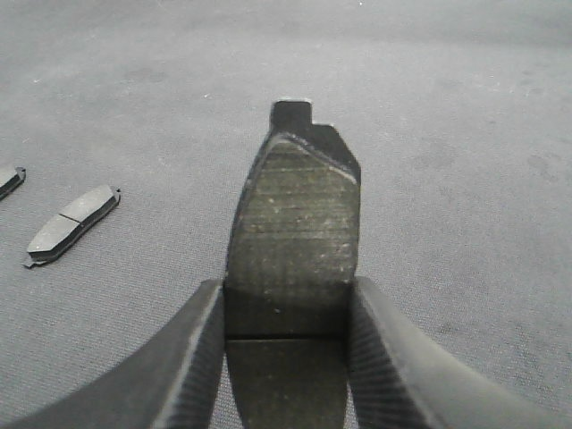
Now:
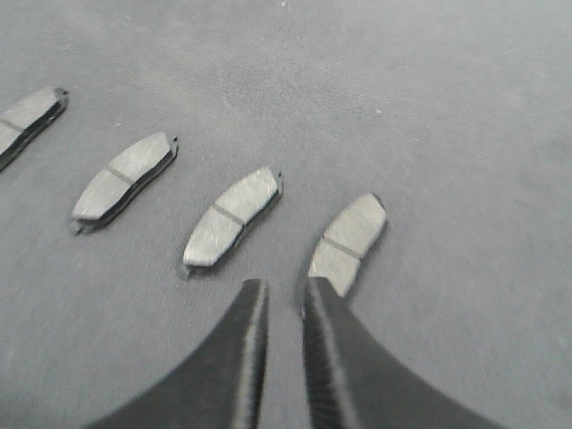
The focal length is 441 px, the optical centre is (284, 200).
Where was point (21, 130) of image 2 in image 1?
out of view
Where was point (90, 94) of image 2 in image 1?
[45, 169]
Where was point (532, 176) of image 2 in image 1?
[403, 181]
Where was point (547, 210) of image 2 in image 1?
[417, 201]
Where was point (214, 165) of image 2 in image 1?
[152, 205]
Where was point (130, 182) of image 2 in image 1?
[78, 221]
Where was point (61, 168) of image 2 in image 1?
[17, 223]
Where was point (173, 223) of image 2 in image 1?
[116, 249]
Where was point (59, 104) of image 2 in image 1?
[17, 177]
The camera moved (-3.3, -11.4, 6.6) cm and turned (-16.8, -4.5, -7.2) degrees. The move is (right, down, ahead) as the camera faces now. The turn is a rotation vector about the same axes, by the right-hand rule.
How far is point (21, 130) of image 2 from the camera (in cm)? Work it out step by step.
In image 1: out of view, so can't triangulate
Estimated depth ≈ 39.5 cm
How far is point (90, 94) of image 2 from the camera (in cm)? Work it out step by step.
In image 1: (45, 169)
Lens distortion: small
Without the rotation = (45, 169) rotated by (16.8, 4.5, 7.2) degrees = (86, 7)
Shift in y = 7 − 94 = -87 px
Pixels from centre = 7 − 200 = -193 px
Depth = (focal length × move down − pixels from centre × move ahead) ÷ shift = (441 × (-11.4) − (-193) × 6.6) ÷ (-87) = (-5027.4 − (-1273.8)) ÷ (-87) = -3753.6 ÷ (-87) = 43.1 cm
